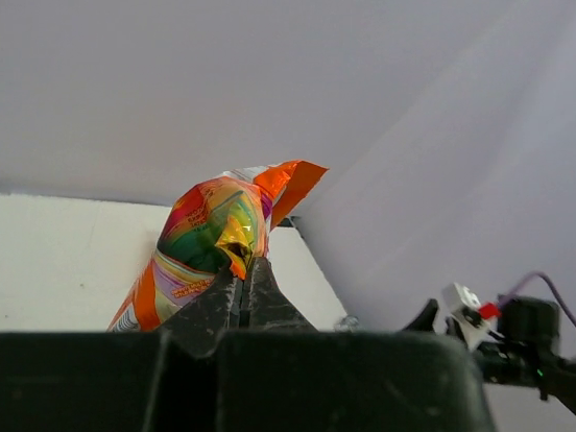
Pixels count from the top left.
How far does the spot at pixel [452, 369] lie from the point of view of this shot? Roughly is fine.
Roughly 3cm.
If you measured from the camera, how much farther would the spot at pixel [420, 191] be than the spot at pixel [537, 411]? Roughly is fine.
Roughly 16cm.
Give the depth of the spot at pixel [519, 145] relative to the camera. Roughly is fine.
Roughly 82cm.
depth of the spot at pixel [345, 92]
Roughly is fine.
Roughly 82cm.
How far apart, point to point, are the spot at pixel [285, 123] and the spot at pixel [218, 123]? Roughly is fine.
Roughly 15cm.
I'm checking: the spot at pixel [285, 123] further than 120cm from the camera? Yes or no?
No.
Give the 3D distance separating the spot at pixel [519, 145] and the spot at pixel [452, 369]. Roughly is fine.
Roughly 92cm.
